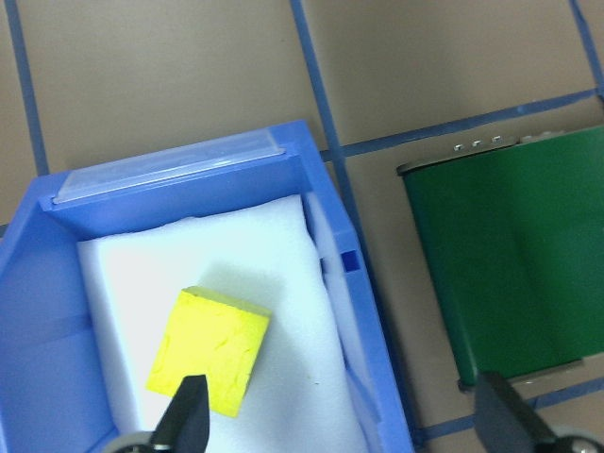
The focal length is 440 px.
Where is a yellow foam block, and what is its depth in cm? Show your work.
Position in the image: (214, 330)
Opposite edges: (164, 334), (253, 364)
Span in the image = sqrt((253 - 164)^2 + (364 - 334)^2) = 94 px
Real span ≈ 5.5 cm
Depth = focal length * real span / span in the image = 440 * 5.5 / 94 = 25.7 cm
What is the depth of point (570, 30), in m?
0.382
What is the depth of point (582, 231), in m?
0.293
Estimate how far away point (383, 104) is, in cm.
37.1
